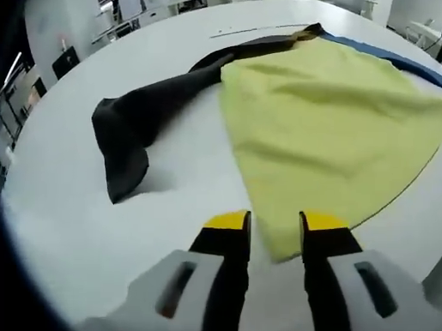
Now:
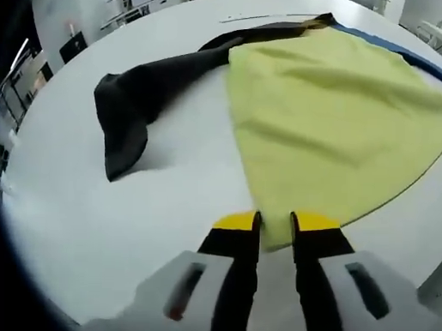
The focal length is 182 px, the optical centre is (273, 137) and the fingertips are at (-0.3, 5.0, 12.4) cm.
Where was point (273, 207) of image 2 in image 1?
[276, 222]
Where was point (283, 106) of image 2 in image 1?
[278, 124]
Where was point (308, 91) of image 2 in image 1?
[300, 106]
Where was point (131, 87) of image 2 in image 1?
[128, 112]
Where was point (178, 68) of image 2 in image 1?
[171, 90]
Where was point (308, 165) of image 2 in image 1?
[305, 181]
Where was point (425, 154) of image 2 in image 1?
[417, 157]
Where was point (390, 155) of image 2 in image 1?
[383, 162]
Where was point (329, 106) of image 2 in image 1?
[322, 123]
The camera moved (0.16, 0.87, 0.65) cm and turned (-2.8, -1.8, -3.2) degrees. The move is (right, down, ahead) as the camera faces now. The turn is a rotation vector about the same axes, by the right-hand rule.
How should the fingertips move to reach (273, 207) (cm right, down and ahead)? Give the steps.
In image 1: (276, 222)
Lens distortion: small
With the camera's turn undone = (276, 222) rotated by (2.8, 1.8, 3.2) degrees = (277, 212)
Shift in y = 212 − 207 = 5 px, too small to triangulate
Estimated depth ≈ 12.4 cm
Right of the camera ≈ 0.0 cm
Down from the camera ≈ 5.1 cm
Offset = (right, down, depth) − fingertips = (0.0, 5.1, 12.4) − (-0.3, 5.0, 12.4) = (0.3, 0.1, 0.0) cm
Between the fingers? yes
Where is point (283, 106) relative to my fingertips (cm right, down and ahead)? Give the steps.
In image 1: (278, 124)
Lens distortion: small
With the camera's turn undone = (278, 124) rotated by (2.8, 1.8, 3.2) degrees = (285, 115)
Shift in y = 115 − 106 = 9 px, too small to triangulate
Estimated depth ≈ 17.4 cm
Right of the camera = (x − centre x) × depth ÷ focal length = (283 − 273) × 17.4 ÷ 182 = 1.0 cm
Down from the camera = (y − centre y) × depth ÷ focal length = (106 − 137) × 17.4 ÷ 182 = -3.0 cm
Offset = (right, down, depth) − fingertips = (1.0, -3.0, 17.4) − (-0.3, 5.0, 12.4) = (1.3, -8.0, 5.0) cm
Between the fingers? no
